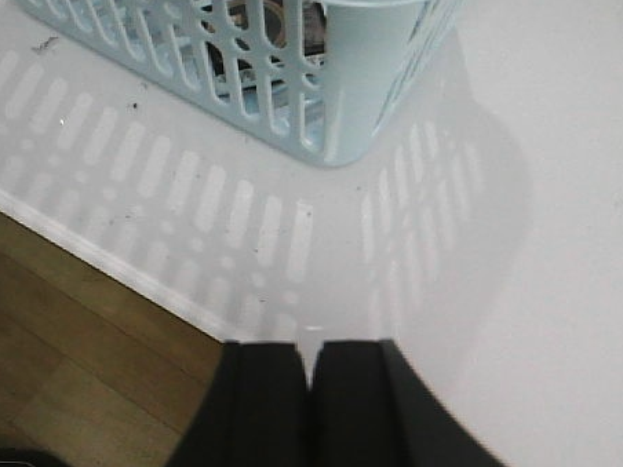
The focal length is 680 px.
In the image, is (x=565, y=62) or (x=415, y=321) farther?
(x=565, y=62)

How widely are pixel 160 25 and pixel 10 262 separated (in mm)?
1021

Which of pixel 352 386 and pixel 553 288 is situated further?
pixel 553 288

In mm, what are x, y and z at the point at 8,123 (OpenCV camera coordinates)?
(-178, -65, 397)

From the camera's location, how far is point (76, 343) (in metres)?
1.175

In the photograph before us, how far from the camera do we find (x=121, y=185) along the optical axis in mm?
383

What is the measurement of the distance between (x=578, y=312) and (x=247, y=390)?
306 mm

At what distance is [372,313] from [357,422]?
0.267 metres

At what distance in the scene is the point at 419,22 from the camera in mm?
293

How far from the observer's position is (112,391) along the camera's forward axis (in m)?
1.141

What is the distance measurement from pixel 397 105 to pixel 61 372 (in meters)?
0.945

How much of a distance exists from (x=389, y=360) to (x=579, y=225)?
31.4 centimetres

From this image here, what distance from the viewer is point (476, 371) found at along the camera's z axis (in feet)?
1.141

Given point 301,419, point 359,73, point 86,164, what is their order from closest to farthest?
point 301,419 < point 359,73 < point 86,164

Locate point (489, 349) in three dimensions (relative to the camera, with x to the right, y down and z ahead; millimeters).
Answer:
(91, 59, 353)

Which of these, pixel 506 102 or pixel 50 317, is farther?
pixel 50 317

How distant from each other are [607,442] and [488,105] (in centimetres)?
20.2

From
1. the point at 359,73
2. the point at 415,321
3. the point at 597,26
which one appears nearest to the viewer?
the point at 359,73

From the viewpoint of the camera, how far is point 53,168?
38.6cm

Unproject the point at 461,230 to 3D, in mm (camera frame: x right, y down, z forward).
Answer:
(84, -2, 382)

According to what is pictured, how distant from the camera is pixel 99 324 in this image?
1190mm

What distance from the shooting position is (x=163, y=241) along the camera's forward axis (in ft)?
1.212

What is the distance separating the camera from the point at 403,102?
419 millimetres
